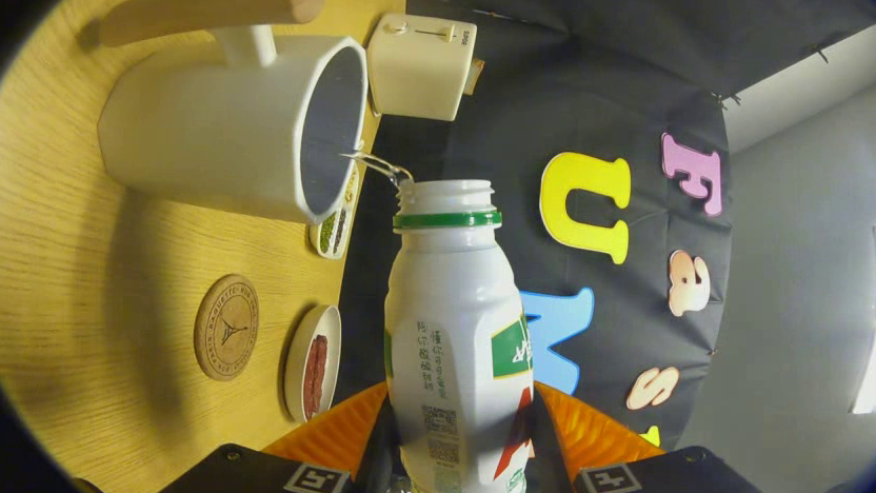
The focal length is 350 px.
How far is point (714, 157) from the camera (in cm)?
91.5
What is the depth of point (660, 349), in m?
0.868
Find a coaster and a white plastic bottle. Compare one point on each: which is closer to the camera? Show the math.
Coaster: pixel (229, 309), depth ≈ 19.3 cm
White plastic bottle: pixel (457, 335), depth ≈ 9.8 cm
Depths: 9.8 < 19.3
Closer to the camera: white plastic bottle
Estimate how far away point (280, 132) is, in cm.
8.6
